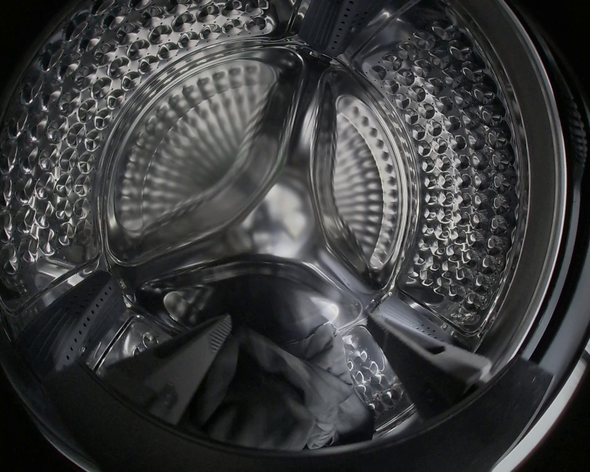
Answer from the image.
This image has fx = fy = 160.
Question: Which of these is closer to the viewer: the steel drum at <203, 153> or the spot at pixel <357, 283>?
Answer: the steel drum at <203, 153>

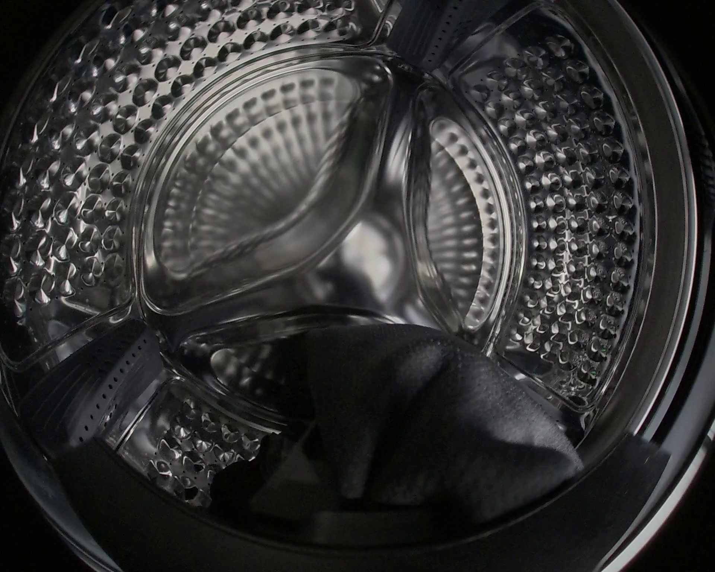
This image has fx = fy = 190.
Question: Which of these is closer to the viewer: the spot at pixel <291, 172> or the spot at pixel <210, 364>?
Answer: the spot at pixel <291, 172>

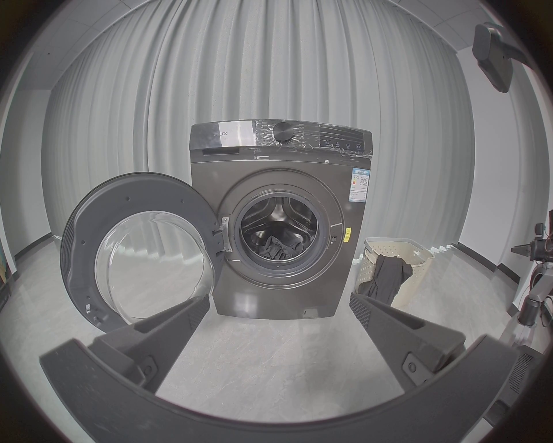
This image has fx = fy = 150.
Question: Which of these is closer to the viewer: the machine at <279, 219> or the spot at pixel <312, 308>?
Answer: the spot at pixel <312, 308>

